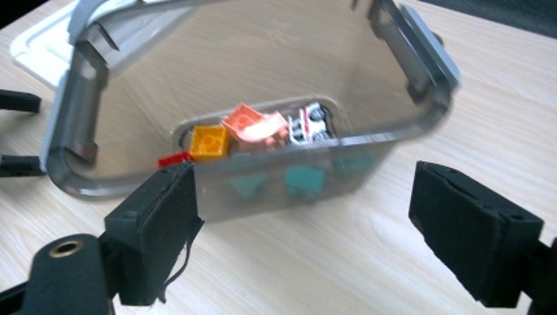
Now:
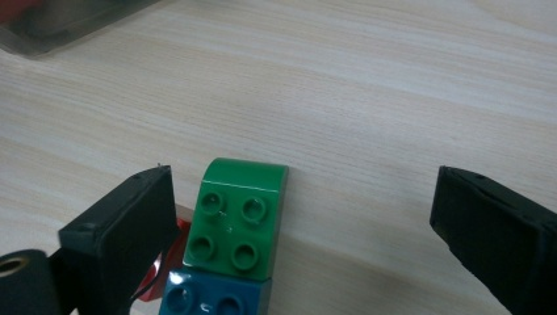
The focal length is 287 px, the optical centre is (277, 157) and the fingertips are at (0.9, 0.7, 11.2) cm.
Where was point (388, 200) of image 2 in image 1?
out of view
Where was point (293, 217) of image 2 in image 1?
out of view
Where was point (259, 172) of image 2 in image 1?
out of view
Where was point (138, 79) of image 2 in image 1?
[246, 263]
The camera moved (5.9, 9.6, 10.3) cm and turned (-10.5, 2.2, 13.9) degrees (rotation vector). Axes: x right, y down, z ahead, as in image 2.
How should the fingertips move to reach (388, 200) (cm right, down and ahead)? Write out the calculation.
Match in image 1: out of view, so can't triangulate
Depth ≈ 12.3 cm
Right of the camera = (x − centre x) × depth ÷ focal length = (388 − 277) × 12.3 ÷ 287 = 4.8 cm
Down from the camera = (y − centre y) × depth ÷ focal length = (200 − 157) × 12.3 ÷ 287 = 1.8 cm
Offset = (right, down, depth) − fingertips = (4.8, 1.8, 12.3) − (0.9, 0.7, 11.2) = (3.9, 1.1, 1.1) cm
If I closed now, would that point be between the fingertips? maybe
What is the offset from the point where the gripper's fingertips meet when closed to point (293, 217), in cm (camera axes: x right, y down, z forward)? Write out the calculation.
Match in image 1: out of view, so can't triangulate
Depth ≈ 12.5 cm
Right of the camera = (x − centre x) × depth ÷ focal length = (293 − 277) × 12.5 ÷ 287 = 0.7 cm
Down from the camera = (y − centre y) × depth ÷ focal length = (217 − 157) × 12.5 ÷ 287 = 2.6 cm
Offset = (right, down, depth) − fingertips = (0.7, 2.6, 12.5) − (0.9, 0.7, 11.2) = (-0.2, 1.9, 1.3) cm
If I closed now, would that point be between the fingertips? no
